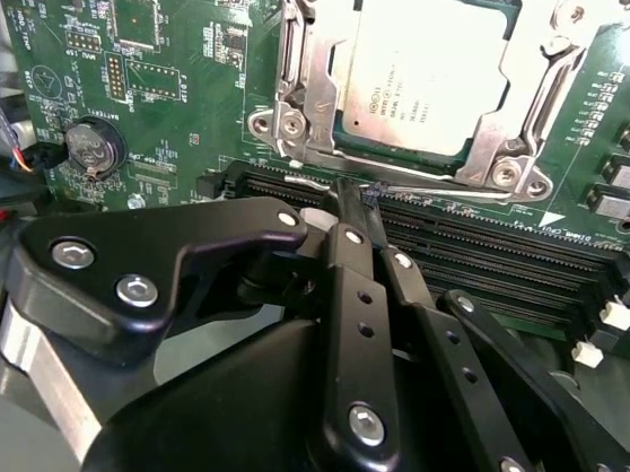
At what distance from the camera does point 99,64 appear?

15.6 centimeters

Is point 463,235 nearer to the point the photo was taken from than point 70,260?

no

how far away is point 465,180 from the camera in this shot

14.1 centimeters

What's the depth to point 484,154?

13.5 centimeters

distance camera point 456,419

7.3 centimeters

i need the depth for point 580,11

11.2 centimeters

